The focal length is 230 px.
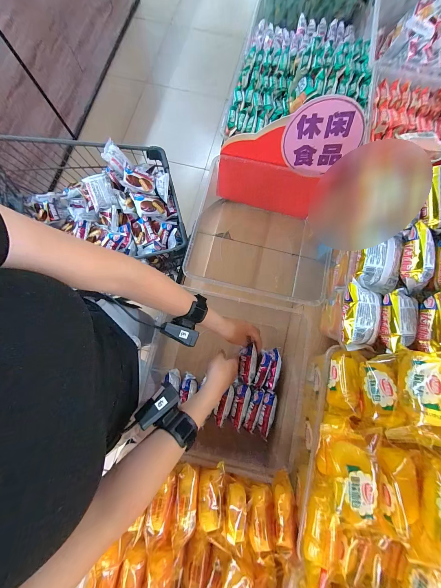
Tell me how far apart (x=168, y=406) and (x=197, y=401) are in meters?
0.047

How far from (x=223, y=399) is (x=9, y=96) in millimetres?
1638

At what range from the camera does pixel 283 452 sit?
45.5cm

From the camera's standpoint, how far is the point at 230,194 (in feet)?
2.094

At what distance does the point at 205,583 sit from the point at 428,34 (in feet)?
3.990

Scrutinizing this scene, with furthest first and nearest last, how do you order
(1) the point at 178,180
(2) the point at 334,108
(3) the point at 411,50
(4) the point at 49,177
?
(1) the point at 178,180
(4) the point at 49,177
(3) the point at 411,50
(2) the point at 334,108

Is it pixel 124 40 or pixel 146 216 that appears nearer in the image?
pixel 146 216

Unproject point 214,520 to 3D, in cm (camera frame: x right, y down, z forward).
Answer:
(-0.9, 34.5, 34.6)

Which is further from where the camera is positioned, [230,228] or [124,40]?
[124,40]

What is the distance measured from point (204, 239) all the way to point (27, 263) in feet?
1.546

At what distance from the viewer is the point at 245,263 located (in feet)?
2.258

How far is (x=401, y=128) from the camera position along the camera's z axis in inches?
18.01

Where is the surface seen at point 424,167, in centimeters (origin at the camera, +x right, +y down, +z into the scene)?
(41.5, -25.7, 46.4)

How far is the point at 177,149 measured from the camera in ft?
5.889

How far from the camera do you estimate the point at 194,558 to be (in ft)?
1.235

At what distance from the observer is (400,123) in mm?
470

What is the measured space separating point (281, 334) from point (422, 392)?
34.2cm

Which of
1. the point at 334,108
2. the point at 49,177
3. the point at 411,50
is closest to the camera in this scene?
the point at 334,108

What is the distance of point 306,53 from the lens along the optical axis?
512 millimetres

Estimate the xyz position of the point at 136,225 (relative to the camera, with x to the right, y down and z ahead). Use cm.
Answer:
(-25.7, -20.9, 69.8)

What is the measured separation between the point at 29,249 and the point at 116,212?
514 millimetres

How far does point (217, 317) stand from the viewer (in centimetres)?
46.6

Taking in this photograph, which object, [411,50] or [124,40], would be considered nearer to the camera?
[411,50]
